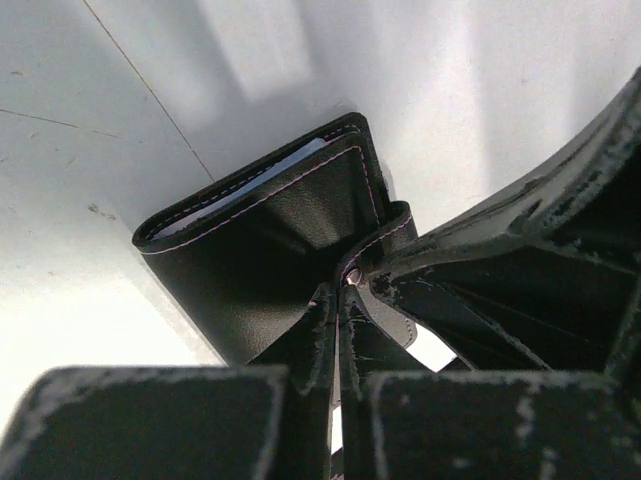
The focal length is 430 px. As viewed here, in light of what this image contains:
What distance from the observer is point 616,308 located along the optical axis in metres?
0.086

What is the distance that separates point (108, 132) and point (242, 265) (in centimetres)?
5.0

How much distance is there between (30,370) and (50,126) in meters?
0.074

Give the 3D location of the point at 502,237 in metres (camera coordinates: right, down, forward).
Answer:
(0.038, -0.001, 0.087)

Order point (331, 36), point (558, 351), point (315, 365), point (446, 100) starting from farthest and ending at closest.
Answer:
point (446, 100) → point (331, 36) → point (558, 351) → point (315, 365)

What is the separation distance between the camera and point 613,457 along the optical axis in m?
0.029

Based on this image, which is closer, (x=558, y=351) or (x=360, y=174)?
(x=558, y=351)

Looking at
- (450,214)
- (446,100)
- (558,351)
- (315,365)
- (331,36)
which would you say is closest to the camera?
(315,365)

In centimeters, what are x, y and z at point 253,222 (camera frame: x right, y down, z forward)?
(-1.9, -0.5, 12.8)

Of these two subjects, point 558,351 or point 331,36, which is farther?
point 331,36

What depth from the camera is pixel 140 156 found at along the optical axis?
0.117 metres

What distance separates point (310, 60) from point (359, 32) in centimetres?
1.8

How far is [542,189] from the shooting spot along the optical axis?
87mm

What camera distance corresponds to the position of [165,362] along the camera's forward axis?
0.504 feet

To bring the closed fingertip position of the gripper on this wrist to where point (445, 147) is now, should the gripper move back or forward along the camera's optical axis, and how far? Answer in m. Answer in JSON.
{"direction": "forward", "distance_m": 0.018}

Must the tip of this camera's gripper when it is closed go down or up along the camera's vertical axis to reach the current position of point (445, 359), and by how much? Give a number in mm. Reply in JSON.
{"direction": "down", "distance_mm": 51}

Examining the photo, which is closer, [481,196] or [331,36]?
[331,36]

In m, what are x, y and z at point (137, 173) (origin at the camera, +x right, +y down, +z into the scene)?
(-0.049, -0.018, 0.119)

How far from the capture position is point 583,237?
7.4 centimetres

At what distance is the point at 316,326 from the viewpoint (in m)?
0.104

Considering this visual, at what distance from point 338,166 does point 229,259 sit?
0.043 m

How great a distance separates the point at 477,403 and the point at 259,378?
0.017 m

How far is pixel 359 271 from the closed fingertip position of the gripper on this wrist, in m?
0.011

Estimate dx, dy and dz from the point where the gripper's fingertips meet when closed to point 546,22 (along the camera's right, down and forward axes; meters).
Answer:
(0.081, -0.103, 0.012)

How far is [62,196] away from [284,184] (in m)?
0.058

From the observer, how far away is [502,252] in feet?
0.294

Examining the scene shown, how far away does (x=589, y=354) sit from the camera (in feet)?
0.315
